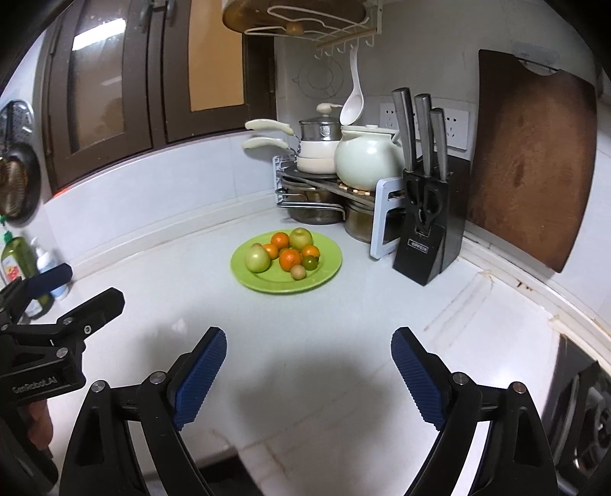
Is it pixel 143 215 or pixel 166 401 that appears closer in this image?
pixel 166 401

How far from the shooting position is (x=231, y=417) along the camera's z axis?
21.8 centimetres

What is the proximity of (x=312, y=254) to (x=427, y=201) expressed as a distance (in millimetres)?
235

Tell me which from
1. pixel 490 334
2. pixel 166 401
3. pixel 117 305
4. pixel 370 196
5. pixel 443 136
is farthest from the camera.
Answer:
pixel 370 196

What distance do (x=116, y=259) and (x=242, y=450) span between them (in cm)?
60.1

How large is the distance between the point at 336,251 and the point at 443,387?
413 millimetres

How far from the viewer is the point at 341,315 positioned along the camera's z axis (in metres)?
0.353

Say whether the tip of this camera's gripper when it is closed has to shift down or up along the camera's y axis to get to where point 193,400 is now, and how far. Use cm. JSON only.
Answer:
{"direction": "down", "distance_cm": 1.7}

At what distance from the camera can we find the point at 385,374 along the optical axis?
26.3 cm

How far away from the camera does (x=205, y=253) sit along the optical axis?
51.7cm

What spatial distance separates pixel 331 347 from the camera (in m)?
0.305

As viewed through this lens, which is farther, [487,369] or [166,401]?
[487,369]

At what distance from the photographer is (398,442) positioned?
185 mm

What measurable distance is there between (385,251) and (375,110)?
0.399 meters

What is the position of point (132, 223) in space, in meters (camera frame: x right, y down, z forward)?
(-0.482, -0.104, 0.507)

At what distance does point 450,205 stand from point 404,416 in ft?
1.008

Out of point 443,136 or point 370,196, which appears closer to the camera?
point 443,136

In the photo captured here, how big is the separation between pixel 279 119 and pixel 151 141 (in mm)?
406

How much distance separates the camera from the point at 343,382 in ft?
0.850

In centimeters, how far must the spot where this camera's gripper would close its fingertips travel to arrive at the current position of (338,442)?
17.1

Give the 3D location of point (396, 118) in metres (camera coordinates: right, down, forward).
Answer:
(0.224, -0.369, 0.494)

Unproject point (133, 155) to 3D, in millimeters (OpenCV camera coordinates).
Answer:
(-491, -296, 472)

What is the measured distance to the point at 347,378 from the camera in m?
0.264

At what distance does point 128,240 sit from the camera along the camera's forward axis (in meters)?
0.512

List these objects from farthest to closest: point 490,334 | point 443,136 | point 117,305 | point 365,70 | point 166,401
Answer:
1. point 365,70
2. point 490,334
3. point 443,136
4. point 117,305
5. point 166,401

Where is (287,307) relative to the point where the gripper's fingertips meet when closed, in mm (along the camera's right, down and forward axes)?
(-35, 36, 242)

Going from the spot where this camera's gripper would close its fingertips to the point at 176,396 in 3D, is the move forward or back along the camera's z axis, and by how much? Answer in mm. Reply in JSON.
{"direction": "back", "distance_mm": 66}
